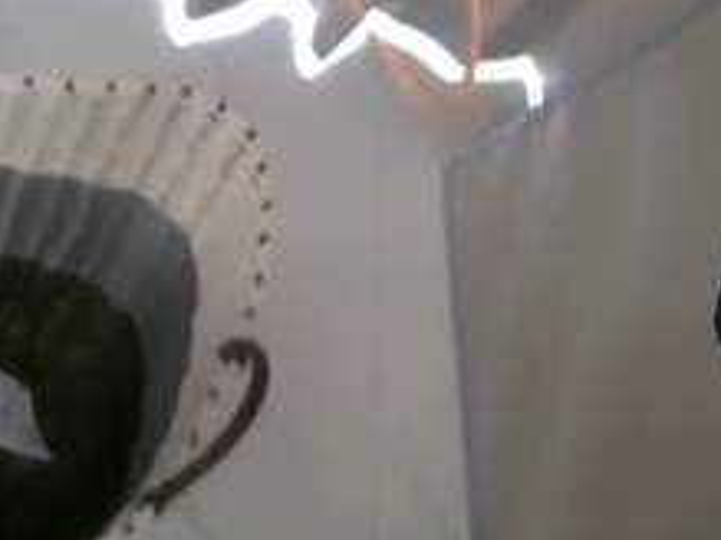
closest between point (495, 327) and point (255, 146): point (255, 146)
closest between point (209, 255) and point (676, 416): point (209, 255)
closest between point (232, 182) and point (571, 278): point (232, 182)
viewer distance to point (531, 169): 141.2 cm
